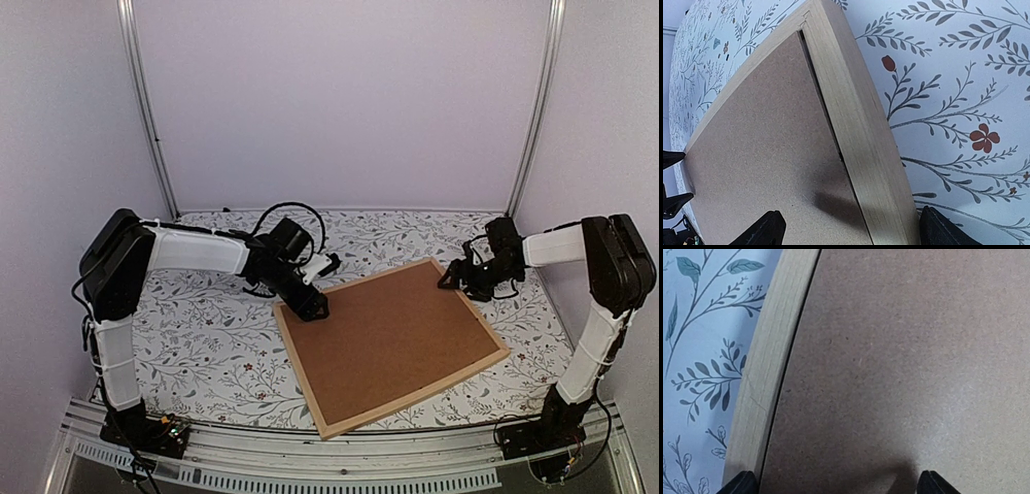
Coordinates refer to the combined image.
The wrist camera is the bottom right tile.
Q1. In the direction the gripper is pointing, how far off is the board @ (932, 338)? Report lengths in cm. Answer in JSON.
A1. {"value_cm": 4.4}

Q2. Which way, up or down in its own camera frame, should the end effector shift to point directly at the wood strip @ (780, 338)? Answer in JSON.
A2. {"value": "up"}

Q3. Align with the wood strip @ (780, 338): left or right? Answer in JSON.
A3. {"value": "left"}

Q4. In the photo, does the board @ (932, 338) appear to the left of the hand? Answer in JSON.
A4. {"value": false}

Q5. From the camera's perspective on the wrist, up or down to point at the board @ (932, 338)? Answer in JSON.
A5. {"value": "up"}

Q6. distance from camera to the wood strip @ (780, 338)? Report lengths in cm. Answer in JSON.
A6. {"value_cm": 10.5}

